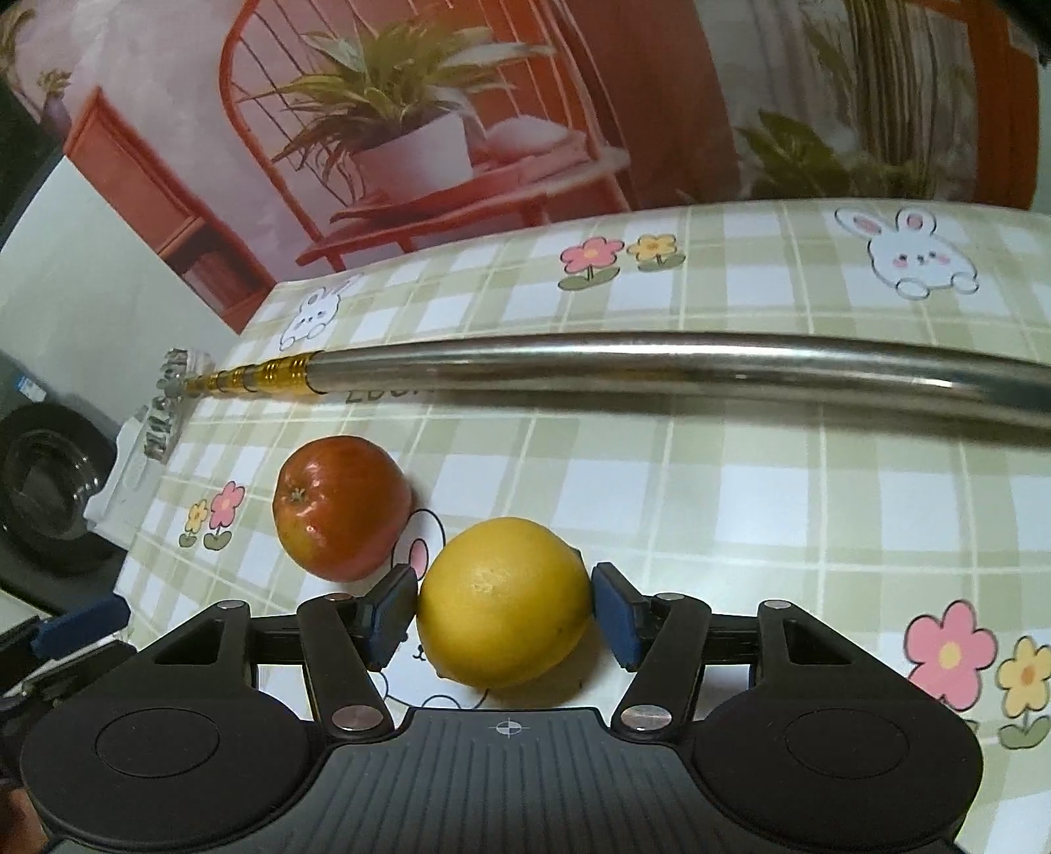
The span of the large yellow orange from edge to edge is 5.1 cm.
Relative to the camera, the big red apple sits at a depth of 19.6 cm.
